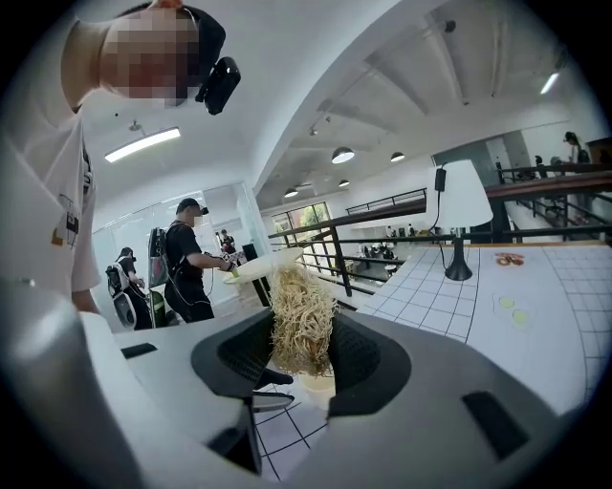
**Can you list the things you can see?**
I can see a bundle of noodle-like strands, a white plate-like object, a white table lamp, a tiled tabletop with small orange-red and green pieces, dark railings, ceiling lights and several people.

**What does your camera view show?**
My gripper is holding a bundle of pale, noodle-like strands beside a white tiled table in a bright indoor space, with people standing to the left.

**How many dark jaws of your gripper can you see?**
Two jaws

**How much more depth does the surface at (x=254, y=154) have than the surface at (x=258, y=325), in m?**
approximately 2.25 meters

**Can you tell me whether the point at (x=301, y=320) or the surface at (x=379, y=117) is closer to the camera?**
the point at (x=301, y=320)

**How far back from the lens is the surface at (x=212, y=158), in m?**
approximately 2.48 meters

